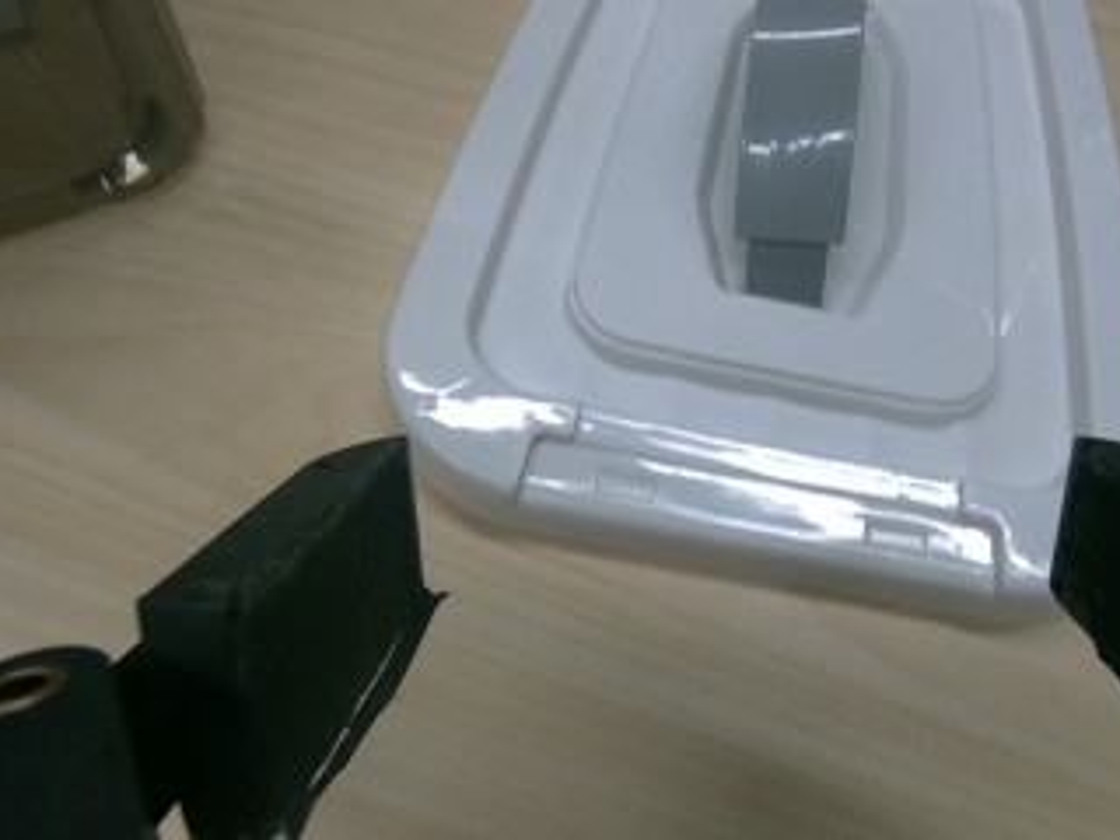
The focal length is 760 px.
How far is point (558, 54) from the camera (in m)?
0.225
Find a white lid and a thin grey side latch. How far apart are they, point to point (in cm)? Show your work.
White lid: pixel (652, 411), depth ≈ 16.1 cm
Thin grey side latch: pixel (803, 78), depth ≈ 16.7 cm
Offset across the image ≈ 8.1 cm
Depth offset = 16.7 − 16.1 = 0.6 cm
Distance = √(offset across the image² + depth offset²) = √(8.1² + 0.6²) = 8.1 cm
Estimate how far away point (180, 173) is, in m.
0.192
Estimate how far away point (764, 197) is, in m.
0.168
